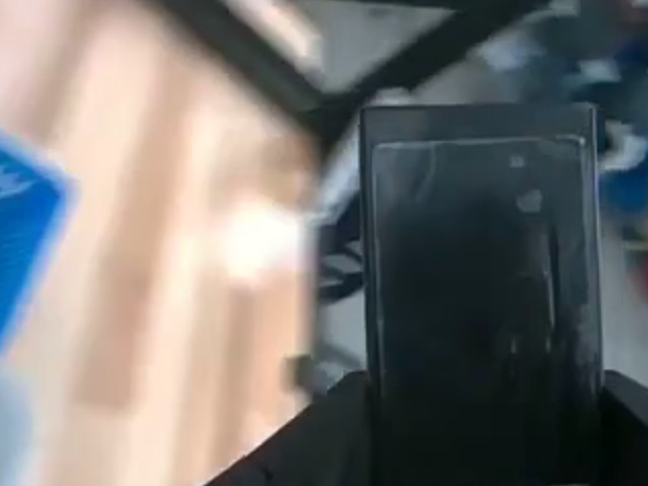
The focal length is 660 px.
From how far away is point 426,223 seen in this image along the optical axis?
0.10 metres

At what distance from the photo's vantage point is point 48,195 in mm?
378

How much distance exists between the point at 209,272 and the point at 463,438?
0.44m

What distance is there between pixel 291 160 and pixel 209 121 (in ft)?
0.33

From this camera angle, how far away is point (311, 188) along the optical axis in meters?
0.69

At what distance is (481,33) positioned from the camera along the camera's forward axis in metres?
0.62

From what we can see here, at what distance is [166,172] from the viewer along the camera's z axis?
0.54m

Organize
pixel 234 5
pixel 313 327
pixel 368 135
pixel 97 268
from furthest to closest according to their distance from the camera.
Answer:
pixel 234 5
pixel 313 327
pixel 97 268
pixel 368 135

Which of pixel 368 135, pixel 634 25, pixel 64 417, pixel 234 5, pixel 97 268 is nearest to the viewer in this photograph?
pixel 368 135

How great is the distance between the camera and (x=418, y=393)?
94 millimetres

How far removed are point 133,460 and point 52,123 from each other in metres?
0.23

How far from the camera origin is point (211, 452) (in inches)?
17.31

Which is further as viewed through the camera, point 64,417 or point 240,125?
point 240,125

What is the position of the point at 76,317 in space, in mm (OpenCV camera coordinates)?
(-145, 45, 419)

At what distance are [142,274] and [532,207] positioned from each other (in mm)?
408

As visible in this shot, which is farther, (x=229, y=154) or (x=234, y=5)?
(x=234, y=5)

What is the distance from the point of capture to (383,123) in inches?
3.84

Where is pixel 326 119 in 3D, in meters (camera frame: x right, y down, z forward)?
(0.005, -0.131, 0.722)

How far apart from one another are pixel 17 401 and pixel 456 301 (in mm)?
246

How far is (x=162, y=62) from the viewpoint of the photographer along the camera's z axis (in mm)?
599

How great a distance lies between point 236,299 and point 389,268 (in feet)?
1.44

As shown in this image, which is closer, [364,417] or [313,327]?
[364,417]

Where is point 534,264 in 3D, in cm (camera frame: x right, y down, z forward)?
(3.0, 0.3, 9.2)
